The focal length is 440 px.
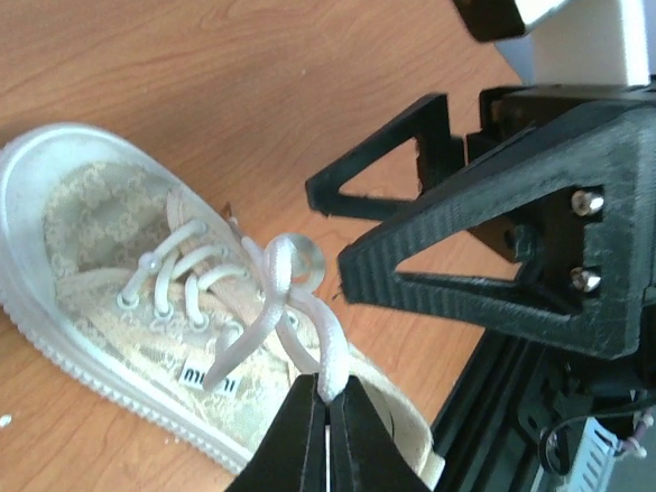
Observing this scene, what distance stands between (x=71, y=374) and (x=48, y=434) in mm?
30

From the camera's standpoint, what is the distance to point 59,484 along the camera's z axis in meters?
0.195

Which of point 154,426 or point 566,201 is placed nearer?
point 566,201

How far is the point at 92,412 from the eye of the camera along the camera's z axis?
20.9 cm

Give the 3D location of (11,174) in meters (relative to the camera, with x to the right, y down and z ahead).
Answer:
(-0.131, -0.030, 0.179)

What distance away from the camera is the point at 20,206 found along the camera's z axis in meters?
0.176

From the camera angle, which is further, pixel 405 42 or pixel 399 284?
pixel 405 42

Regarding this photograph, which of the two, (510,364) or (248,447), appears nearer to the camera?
(248,447)

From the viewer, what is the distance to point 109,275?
184mm

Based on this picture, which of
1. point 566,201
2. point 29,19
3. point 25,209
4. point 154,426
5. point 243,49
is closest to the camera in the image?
point 566,201

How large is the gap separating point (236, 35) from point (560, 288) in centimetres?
29.1

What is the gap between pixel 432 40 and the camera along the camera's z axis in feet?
1.463

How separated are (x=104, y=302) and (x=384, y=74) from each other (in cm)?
31.0

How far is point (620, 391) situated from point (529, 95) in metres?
0.304

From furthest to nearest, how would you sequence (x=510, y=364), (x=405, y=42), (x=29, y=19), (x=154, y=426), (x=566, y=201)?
(x=405, y=42)
(x=510, y=364)
(x=29, y=19)
(x=154, y=426)
(x=566, y=201)

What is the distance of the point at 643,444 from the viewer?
41.0 centimetres

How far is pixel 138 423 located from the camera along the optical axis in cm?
21.7

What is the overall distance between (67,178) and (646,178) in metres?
0.206

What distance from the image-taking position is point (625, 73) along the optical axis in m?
0.134

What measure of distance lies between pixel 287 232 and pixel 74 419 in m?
0.158

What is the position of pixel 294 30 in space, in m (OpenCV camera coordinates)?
(-0.027, -0.175, 0.353)

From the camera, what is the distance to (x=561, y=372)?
367 millimetres

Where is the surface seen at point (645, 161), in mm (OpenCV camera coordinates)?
(73, -19, 101)
